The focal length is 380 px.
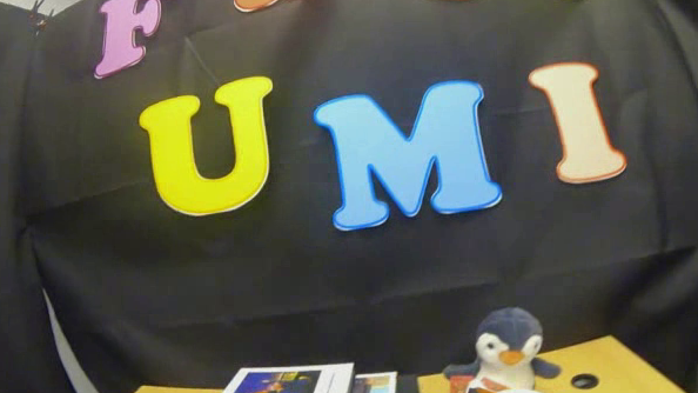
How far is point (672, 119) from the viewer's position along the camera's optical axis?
55.3 centimetres

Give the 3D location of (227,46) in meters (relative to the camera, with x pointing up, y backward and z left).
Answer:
(0.366, -0.712, 0.258)

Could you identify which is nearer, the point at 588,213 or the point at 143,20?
the point at 588,213

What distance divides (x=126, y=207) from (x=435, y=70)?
0.72 m

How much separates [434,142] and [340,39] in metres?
0.29

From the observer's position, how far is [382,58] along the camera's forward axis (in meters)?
0.67

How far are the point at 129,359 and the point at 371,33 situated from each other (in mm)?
1015

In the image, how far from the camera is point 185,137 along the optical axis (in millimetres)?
727

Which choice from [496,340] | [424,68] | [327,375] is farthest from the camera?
[424,68]

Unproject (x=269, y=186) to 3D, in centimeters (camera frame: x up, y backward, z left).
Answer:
(2.4, -71.5, 15.2)

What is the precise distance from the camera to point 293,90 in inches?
27.58

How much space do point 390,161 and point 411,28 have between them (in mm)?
305

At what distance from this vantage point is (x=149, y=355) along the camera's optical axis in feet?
2.46

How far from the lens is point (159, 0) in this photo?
729 mm

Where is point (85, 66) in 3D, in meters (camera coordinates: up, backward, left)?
(0.411, -0.750, 0.693)

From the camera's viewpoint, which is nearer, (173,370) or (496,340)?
(496,340)

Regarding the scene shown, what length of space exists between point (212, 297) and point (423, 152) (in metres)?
0.54

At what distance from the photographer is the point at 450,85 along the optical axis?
65.9 centimetres

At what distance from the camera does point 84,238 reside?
75.5 centimetres

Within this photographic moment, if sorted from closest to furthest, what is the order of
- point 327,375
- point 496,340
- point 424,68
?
point 496,340
point 327,375
point 424,68

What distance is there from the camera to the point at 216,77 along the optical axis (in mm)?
717

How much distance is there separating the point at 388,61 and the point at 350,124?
0.16m

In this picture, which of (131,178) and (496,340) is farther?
(131,178)
